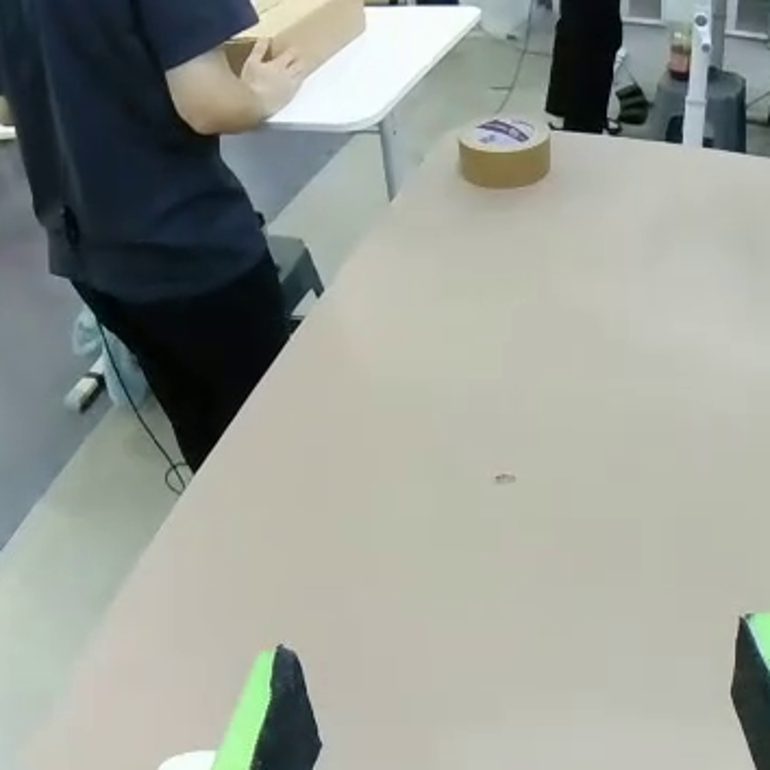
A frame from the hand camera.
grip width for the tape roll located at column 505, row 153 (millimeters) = 107
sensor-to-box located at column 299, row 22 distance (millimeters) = 1198
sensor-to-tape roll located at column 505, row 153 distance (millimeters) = 862
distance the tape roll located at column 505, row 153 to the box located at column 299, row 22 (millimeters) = 596
